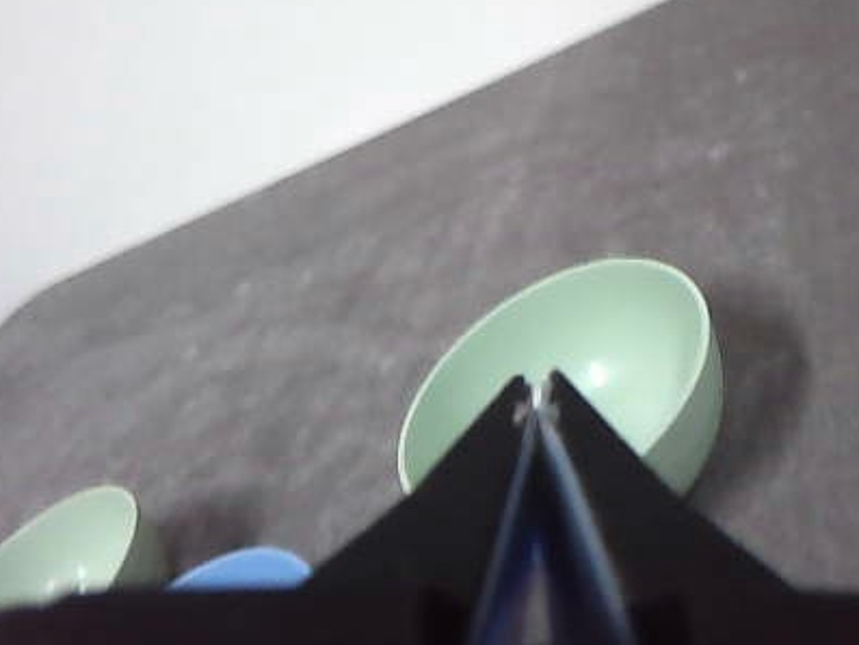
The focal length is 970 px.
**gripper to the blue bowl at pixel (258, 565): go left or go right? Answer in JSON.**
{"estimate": "left"}

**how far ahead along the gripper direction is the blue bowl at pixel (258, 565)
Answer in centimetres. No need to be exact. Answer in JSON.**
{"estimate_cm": 20}

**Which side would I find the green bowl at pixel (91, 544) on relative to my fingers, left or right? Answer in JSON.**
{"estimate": "left"}

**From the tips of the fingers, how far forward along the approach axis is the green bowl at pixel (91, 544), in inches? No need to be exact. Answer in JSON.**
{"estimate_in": 11}

